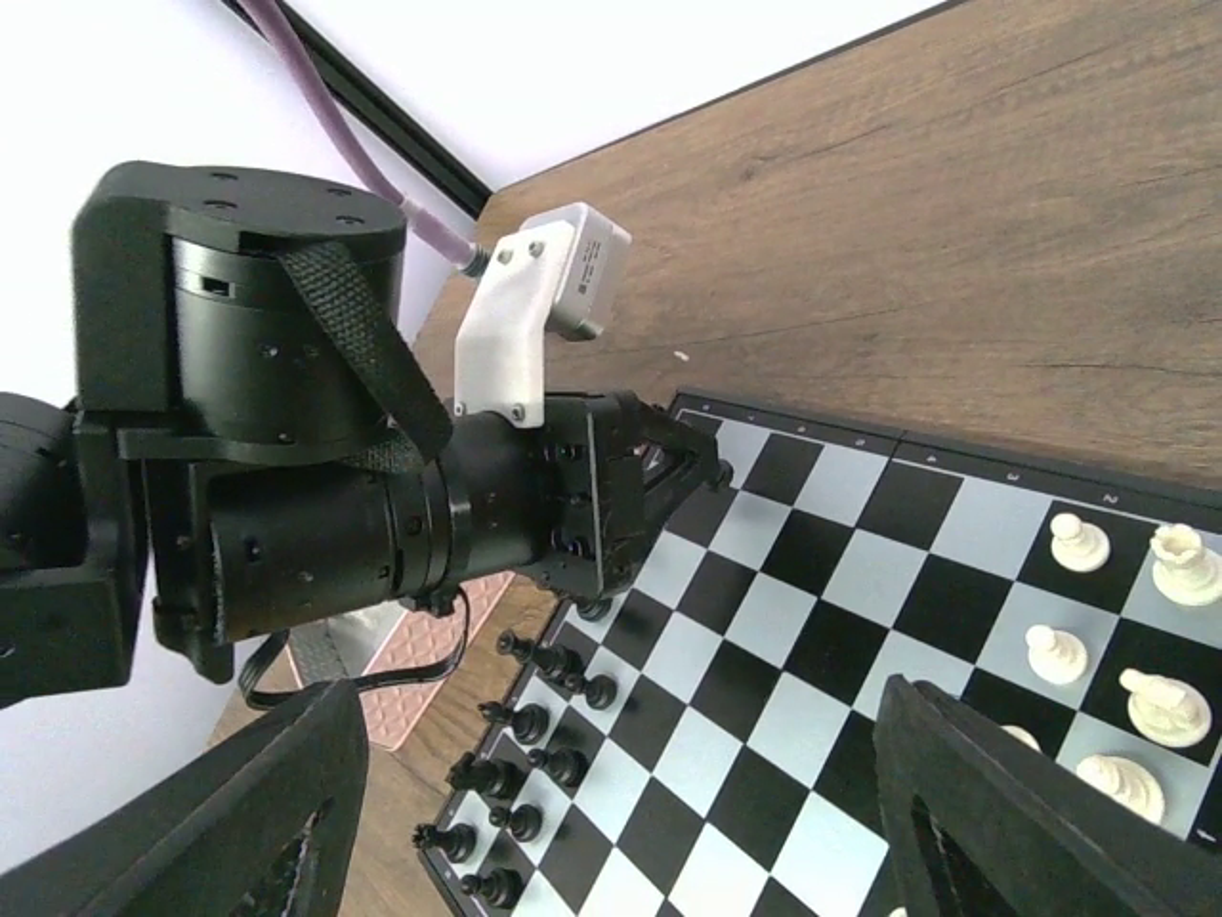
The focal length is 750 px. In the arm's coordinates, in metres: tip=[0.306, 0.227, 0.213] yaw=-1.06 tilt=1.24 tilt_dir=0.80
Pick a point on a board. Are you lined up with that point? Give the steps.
Board: pixel (863, 554)
Where the gripper would land, going straight down: (1042, 915)
Offset right in the image ≈ -0.022 m
Offset up in the image ≈ 0.124 m
Image right, in the arm's axes = (cos(yaw), sin(yaw)) = (cos(-1.06), sin(-1.06)) = (0.489, -0.872)
Image up, in the arm's axes = (-sin(yaw), cos(yaw)) = (0.872, 0.489)
Move = offset right × image right + offset up × image up = -0.022 × (0.489, -0.872) + 0.124 × (0.872, 0.489) = (0.097, 0.080) m
Target = tip + move = (0.306, 0.227) + (0.097, 0.080) = (0.403, 0.307) m
Distance to move = √(0.097² + 0.080²) = 0.126 m
Lined up (within 0.02 m)? 0.126 ≥ 0.02, so no
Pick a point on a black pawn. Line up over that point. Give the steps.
Black pawn: pixel (524, 822)
Where the gripper would land, going straight down: (1042, 915)
Offset right in the image ≈ -0.197 m
Offset up in the image ≈ 0.053 m
Image right, in the arm's axes = (cos(yaw), sin(yaw)) = (cos(-1.06), sin(-1.06)) = (0.489, -0.872)
Image up, in the arm's axes = (-sin(yaw), cos(yaw)) = (0.872, 0.489)
Move = offset right × image right + offset up × image up = -0.197 × (0.489, -0.872) + 0.053 × (0.872, 0.489) = (-0.050, 0.198) m
Target = tip + move = (0.306, 0.227) + (-0.050, 0.198) = (0.256, 0.425) m
Distance to move = √((-0.050)² + 0.198²) = 0.204 m
Lined up to begin with (within 0.02 m)? 0.204 ≥ 0.02, so no
